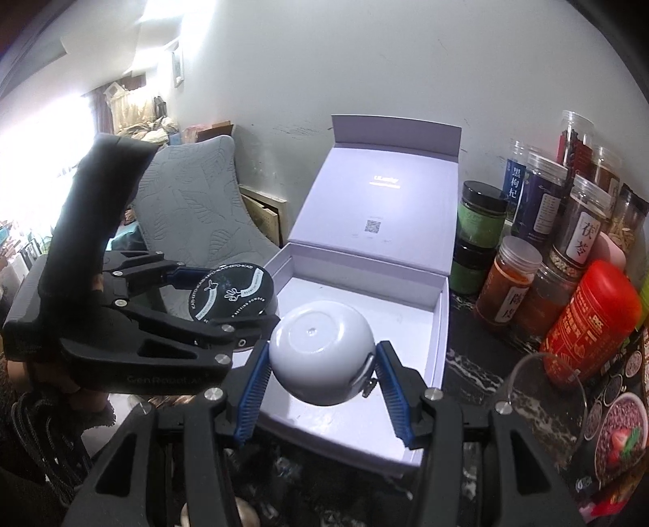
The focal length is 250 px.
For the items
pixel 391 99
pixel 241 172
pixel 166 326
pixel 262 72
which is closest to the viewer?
pixel 166 326

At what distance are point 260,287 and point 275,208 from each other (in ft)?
2.69

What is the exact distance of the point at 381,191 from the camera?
13.58 inches

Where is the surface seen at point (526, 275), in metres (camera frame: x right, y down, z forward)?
(0.238, -0.007, 0.219)

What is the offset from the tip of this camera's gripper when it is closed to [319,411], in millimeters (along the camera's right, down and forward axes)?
(-5, 90, 89)

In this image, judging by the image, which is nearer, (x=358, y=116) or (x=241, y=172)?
(x=358, y=116)

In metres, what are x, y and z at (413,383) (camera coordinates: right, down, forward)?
(0.034, 0.038, 0.082)

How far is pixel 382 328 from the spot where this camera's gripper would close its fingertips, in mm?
184

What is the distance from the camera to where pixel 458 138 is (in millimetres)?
312

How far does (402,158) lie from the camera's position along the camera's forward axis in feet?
1.19

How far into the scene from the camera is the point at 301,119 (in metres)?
0.62

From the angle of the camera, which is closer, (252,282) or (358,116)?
(252,282)

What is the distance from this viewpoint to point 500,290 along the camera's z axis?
0.815ft

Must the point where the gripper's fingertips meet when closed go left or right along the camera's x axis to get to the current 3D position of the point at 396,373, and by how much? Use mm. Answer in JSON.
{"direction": "right", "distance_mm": 27}

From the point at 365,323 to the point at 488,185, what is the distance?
0.32 m

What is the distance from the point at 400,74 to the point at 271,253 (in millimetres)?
736

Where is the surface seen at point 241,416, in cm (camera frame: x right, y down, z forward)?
(-2.7, 4.5, 7.1)

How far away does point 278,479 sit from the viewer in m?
0.17

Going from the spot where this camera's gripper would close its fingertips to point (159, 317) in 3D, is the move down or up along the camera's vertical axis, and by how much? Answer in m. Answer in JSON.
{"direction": "up", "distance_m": 0.018}

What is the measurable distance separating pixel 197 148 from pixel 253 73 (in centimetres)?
35.3

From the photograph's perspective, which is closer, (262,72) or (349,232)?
(349,232)

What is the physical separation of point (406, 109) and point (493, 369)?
1.571 ft

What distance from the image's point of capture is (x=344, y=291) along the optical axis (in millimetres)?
350

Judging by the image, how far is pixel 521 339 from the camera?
10.37 inches

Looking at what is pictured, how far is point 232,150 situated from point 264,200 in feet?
0.81

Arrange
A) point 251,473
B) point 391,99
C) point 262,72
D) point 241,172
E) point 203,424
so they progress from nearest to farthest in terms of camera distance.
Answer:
point 203,424
point 251,473
point 391,99
point 262,72
point 241,172

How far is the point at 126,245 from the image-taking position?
0.71 m
